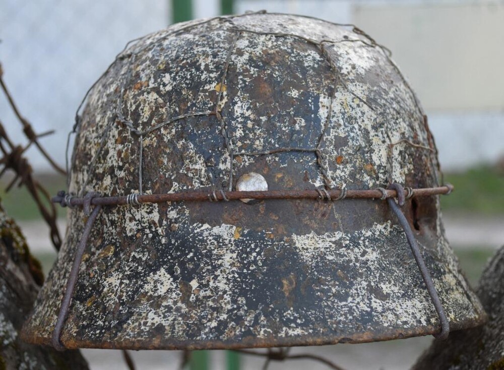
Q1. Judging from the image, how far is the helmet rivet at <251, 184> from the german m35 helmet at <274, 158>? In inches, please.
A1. 0.7 inches

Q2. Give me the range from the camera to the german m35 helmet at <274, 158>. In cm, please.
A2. 52.9 centimeters

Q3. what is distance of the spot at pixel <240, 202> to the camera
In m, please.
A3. 0.528 meters

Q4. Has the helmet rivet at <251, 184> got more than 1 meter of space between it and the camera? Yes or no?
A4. no

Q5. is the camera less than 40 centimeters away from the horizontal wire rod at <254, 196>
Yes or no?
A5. no

